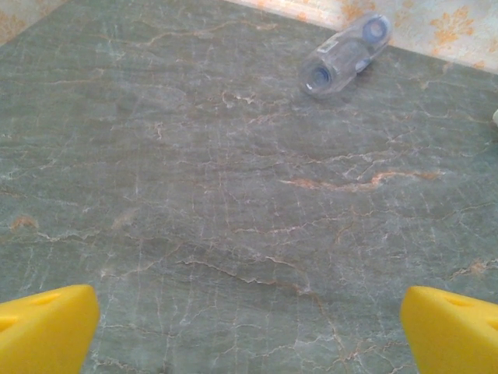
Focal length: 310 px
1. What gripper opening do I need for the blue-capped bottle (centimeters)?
5.7
